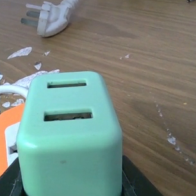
### How far are the orange power strip at (5, 137) and the spot at pixel (190, 75) from each other? Use cm.
12.7

### Estimate how far from the lens the orange power strip at (5, 137) is. Use cm.
14.1

### Which of the white plug at (50, 18) or the spot at pixel (183, 103) is the shorter distance from the camera?
spot at pixel (183, 103)

